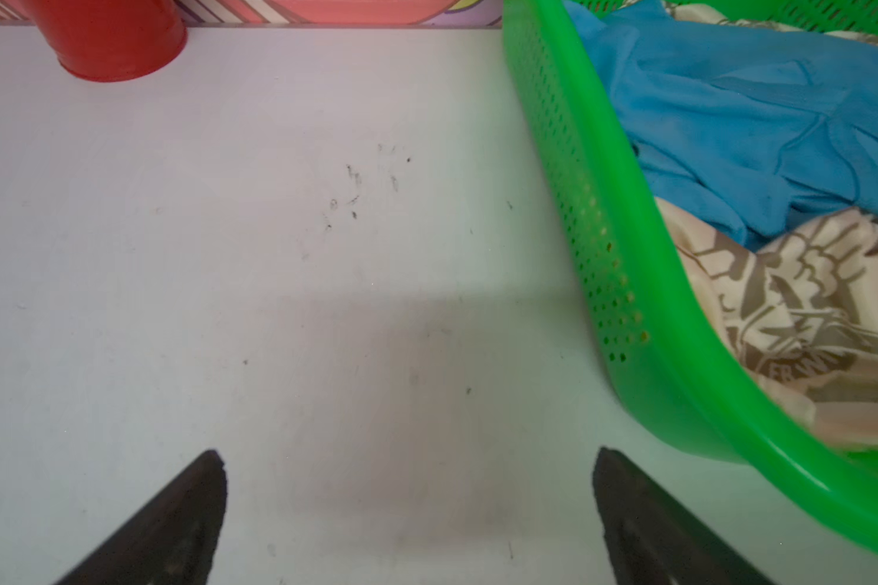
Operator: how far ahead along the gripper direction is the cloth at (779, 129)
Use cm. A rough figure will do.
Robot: 14 cm ahead.
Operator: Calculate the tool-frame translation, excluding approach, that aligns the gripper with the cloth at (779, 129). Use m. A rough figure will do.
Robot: Shift 0.19 m to the right and 0.05 m up.
